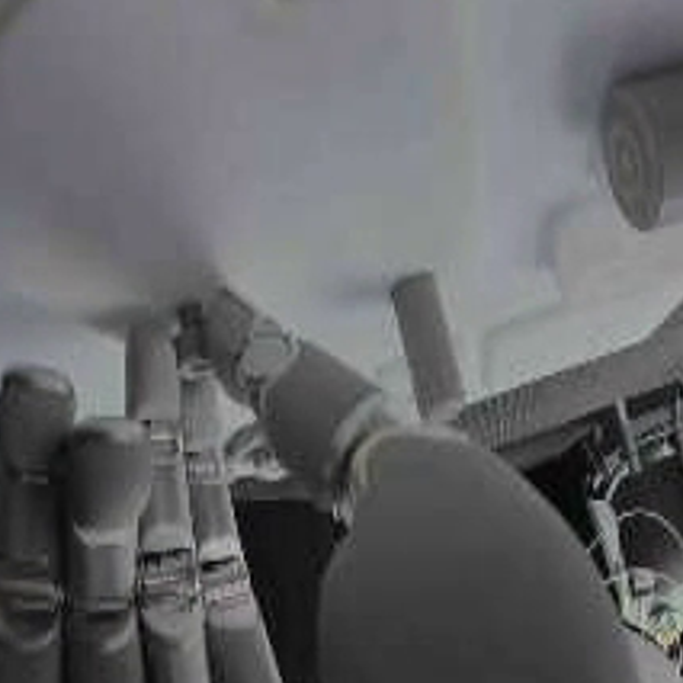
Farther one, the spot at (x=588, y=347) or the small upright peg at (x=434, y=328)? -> The spot at (x=588, y=347).
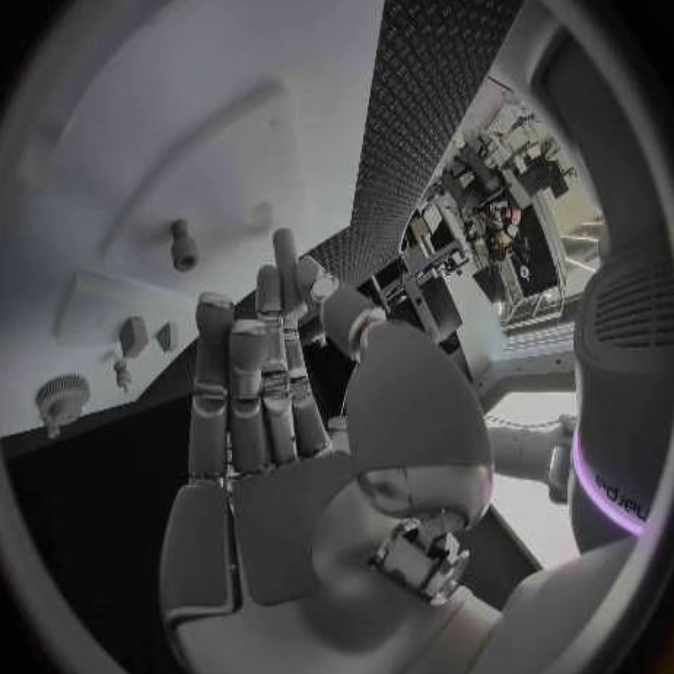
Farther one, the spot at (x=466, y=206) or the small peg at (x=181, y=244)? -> The spot at (x=466, y=206).
